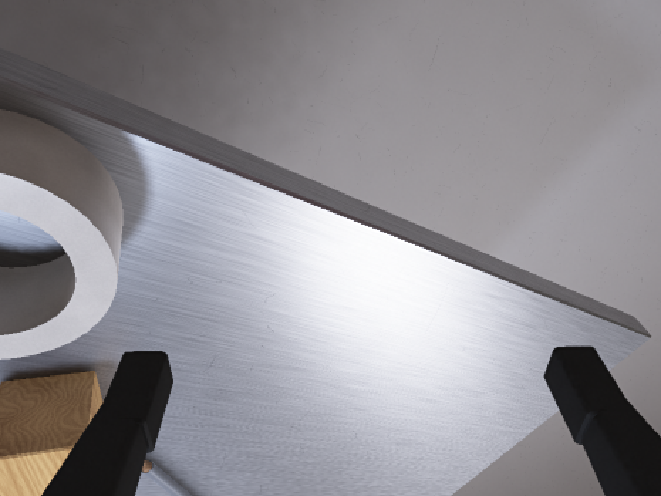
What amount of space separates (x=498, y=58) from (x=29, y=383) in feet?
3.14

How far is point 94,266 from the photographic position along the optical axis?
0.758ft

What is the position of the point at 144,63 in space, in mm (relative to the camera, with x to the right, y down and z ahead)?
(-306, -304, 841)

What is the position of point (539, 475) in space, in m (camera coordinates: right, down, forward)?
(1.029, 1.119, 2.535)

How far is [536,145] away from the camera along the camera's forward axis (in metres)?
1.16

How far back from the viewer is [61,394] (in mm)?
327

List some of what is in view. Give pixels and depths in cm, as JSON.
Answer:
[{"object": "pen", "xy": [172, 488], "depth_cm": 45.0}, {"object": "block", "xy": [36, 431], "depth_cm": 30.7}]

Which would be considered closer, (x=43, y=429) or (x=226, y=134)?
(x=43, y=429)

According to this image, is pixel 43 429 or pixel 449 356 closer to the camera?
pixel 43 429

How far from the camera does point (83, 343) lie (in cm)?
32.6

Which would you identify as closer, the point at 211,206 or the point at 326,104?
the point at 211,206

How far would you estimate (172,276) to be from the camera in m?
0.31

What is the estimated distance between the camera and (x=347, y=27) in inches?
34.79

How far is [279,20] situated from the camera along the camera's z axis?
0.85 meters

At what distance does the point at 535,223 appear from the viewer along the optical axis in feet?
4.37

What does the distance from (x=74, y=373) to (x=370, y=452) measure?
0.30m

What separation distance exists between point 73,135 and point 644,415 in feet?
9.11

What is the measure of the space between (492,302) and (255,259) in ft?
0.65
